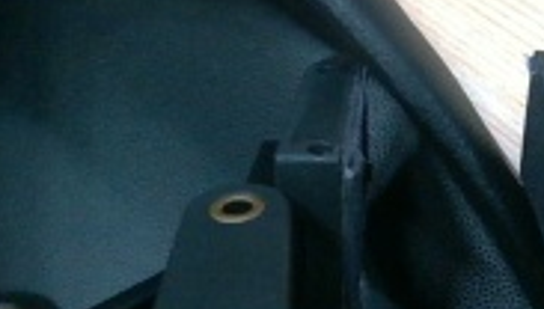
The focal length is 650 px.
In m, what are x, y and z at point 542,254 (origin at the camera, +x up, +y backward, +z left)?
(-0.015, -0.091, -0.039)

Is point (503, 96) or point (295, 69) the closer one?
point (295, 69)

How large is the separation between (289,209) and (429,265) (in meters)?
0.038

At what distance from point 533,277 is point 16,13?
0.417 feet

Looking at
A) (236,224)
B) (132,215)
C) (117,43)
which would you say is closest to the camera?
(236,224)

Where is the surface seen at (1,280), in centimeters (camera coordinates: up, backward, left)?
(-2.1, -12.3, 4.5)

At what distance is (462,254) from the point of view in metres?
0.097

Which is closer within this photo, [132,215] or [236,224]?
[236,224]

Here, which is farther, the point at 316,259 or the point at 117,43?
the point at 117,43

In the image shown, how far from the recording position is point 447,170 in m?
0.098

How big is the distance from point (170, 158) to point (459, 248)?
0.061 metres

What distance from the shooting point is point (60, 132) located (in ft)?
0.460

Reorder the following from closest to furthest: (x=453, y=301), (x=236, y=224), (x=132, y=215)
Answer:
1. (x=236, y=224)
2. (x=453, y=301)
3. (x=132, y=215)

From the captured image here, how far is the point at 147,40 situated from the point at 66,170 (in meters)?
0.032

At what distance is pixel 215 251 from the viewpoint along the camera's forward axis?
0.214 feet

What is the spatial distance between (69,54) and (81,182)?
0.032 metres

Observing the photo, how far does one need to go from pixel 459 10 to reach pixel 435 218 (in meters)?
0.084

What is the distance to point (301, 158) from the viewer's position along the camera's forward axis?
0.073 metres

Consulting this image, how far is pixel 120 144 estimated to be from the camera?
137mm

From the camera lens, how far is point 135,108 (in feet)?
0.460

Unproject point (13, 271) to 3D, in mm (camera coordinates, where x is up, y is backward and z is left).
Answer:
(-20, -124, 44)

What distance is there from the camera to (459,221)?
98 millimetres

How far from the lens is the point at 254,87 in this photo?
133 millimetres
